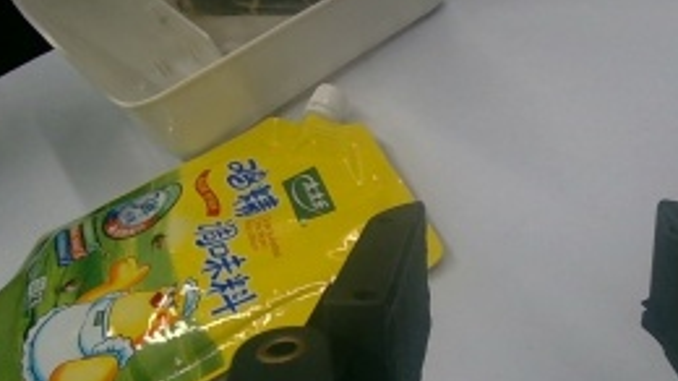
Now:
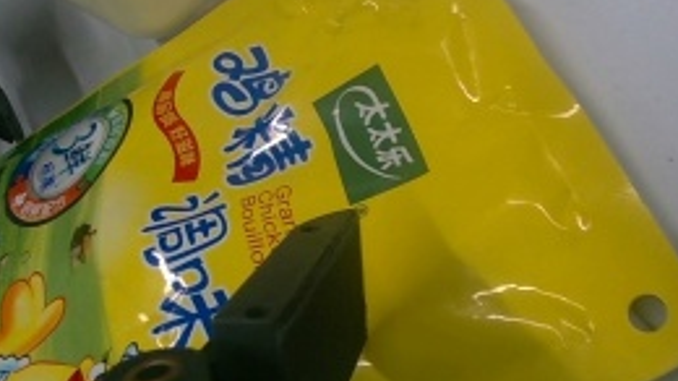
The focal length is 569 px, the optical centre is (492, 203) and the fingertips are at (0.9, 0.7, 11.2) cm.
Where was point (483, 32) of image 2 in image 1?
[365, 155]
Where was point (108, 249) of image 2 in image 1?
[174, 242]
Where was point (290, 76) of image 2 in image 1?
[269, 172]
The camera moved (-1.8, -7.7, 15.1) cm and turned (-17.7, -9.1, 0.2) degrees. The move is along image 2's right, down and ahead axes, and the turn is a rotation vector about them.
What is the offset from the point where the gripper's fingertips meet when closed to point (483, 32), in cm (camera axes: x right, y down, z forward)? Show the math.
Same point in image 1: (365, 155)
Lens distortion: small
Corrected for the turn = (365, 155) rotated by (17.7, 9.1, -0.2) degrees = (451, -30)
Shift in y = -30 - 32 = -62 px
Pixels from centre = -30 - 203 = -233 px
Depth = (focal length × move down - pixels from centre × move ahead) / shift = (569 × (-7.7) - (-233) × 15.1) / (-62) = (-4381.3 - (-3518.3)) / (-62) = -863 / (-62) = 13.9 cm
Right of the camera = (x - centre x) × depth / focal length = (483 - 492) × 13.9 / 569 = -0.2 cm
Down from the camera = (y - centre y) × depth / focal length = (32 - 203) × 13.9 / 569 = -4.2 cm
Offset = (right, down, depth) - fingertips = (-0.2, -4.2, 13.9) - (0.9, 0.7, 11.2) = (-1.1, -4.9, 2.7) cm
Would the fingertips close on that exact spot? no
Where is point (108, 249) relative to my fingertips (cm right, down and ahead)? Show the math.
Same point in image 1: (174, 242)
Lens distortion: small
Corrected for the turn = (174, 242) rotated by (17.7, 9.1, -0.2) degrees = (278, 68)
Shift in y = 68 - 249 = -181 px
Pixels from centre = 68 - 203 = -135 px
Depth = (focal length × move down - pixels from centre × move ahead) / shift = (569 × (-7.7) - (-135) × 15.1) / (-181) = (-4381.3 - (-2038.5)) / (-181) = -2342.8 / (-181) = 12.9 cm
Right of the camera = (x - centre x) × depth / focal length = (108 - 492) × 12.9 / 569 = -8.7 cm
Down from the camera = (y - centre y) × depth / focal length = (249 - 203) × 12.9 / 569 = 1.0 cm
Offset = (right, down, depth) - fingertips = (-8.7, 1.0, 12.9) - (0.9, 0.7, 11.2) = (-9.6, 0.3, 1.7) cm
Would the fingertips close on that exact spot? no
